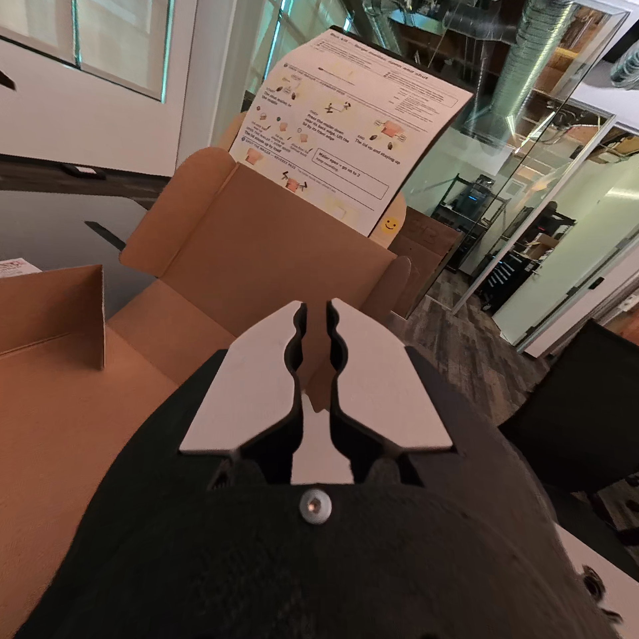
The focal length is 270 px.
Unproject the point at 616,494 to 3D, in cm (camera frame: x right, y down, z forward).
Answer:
(214.3, 126.1, 193.6)

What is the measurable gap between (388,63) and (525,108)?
20.214ft

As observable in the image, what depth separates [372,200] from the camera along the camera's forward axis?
389mm

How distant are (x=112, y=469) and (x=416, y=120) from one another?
492 millimetres

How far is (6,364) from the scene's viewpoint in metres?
0.305

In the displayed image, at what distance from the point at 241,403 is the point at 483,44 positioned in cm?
507.2

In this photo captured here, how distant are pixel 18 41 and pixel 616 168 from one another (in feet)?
20.558

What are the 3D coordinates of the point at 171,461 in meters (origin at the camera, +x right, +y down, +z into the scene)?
(-0.034, 0.033, 0.062)

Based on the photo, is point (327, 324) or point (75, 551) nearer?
point (75, 551)

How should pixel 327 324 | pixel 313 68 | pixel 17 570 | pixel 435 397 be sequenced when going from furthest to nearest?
pixel 313 68 → pixel 17 570 → pixel 327 324 → pixel 435 397

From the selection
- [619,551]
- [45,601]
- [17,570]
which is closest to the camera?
[45,601]

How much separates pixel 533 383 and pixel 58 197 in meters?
3.817

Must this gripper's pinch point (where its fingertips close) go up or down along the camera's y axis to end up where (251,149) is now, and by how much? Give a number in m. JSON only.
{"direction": "up", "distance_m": 0.270}

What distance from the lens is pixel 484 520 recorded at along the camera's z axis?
5.1 centimetres

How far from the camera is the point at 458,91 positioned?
1.378 ft

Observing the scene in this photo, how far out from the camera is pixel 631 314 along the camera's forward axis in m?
2.021

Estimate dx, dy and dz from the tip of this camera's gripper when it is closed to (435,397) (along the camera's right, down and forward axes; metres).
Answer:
(0.034, 0.030, -0.069)

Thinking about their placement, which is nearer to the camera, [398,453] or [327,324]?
[398,453]

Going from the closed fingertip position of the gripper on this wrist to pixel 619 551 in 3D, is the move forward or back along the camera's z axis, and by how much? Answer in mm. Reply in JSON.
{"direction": "forward", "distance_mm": 664}

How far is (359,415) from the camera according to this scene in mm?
71

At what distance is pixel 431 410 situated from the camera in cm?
7.2

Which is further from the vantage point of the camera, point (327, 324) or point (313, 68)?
point (313, 68)

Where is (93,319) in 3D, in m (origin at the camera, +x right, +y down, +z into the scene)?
(-0.326, 0.001, 0.386)

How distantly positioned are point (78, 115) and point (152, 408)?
321.9 centimetres

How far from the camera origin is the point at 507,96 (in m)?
4.143

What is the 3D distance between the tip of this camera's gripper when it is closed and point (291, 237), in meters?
0.292

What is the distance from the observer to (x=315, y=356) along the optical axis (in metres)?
0.386
